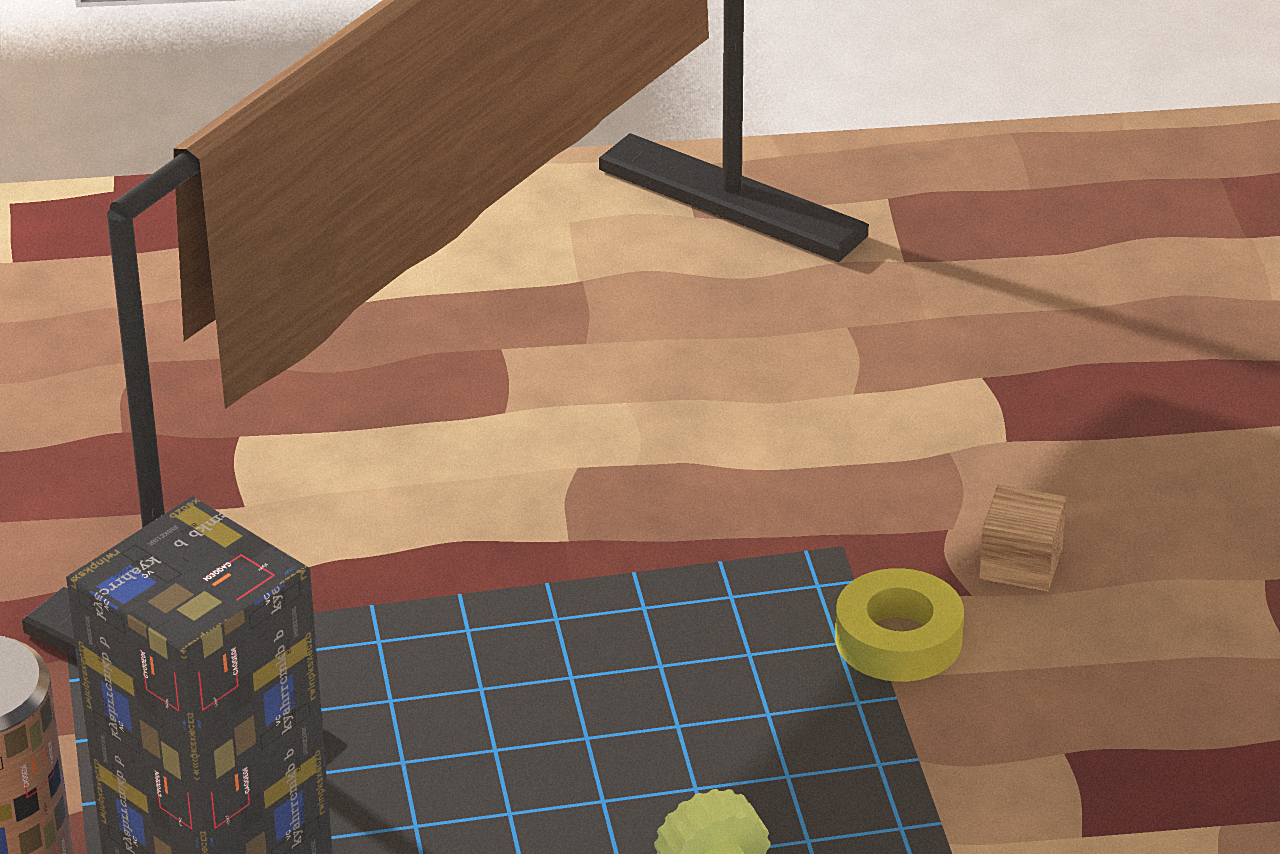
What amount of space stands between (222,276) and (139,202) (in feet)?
0.26

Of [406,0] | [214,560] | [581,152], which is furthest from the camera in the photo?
[581,152]

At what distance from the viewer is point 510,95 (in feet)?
6.08

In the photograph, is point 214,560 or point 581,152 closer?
point 214,560

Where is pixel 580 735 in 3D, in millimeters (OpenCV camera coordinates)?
(-28, 144, 1774)

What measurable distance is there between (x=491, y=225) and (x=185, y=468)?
261 millimetres

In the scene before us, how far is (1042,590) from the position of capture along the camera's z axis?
6.081ft

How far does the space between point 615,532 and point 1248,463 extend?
326mm

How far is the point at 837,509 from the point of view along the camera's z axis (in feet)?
6.25

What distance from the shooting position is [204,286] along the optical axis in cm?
173.4

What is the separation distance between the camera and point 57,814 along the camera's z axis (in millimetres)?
1660

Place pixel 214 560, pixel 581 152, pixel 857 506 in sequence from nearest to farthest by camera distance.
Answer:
pixel 214 560 < pixel 857 506 < pixel 581 152

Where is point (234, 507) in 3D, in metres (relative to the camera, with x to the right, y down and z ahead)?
(-0.204, 0.040, 1.910)

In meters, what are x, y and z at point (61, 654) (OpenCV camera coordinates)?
(-0.277, 0.109, 1.822)

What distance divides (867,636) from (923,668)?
0.100 ft

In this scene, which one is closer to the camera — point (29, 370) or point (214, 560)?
point (214, 560)

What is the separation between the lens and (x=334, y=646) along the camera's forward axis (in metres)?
1.82

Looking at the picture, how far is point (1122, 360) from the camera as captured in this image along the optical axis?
2001 mm

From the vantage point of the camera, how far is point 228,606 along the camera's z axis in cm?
152.4

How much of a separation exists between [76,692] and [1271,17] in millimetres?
2091

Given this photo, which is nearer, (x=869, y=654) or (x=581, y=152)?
(x=869, y=654)

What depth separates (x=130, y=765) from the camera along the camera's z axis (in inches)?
62.20

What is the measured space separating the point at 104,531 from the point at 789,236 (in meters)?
0.42
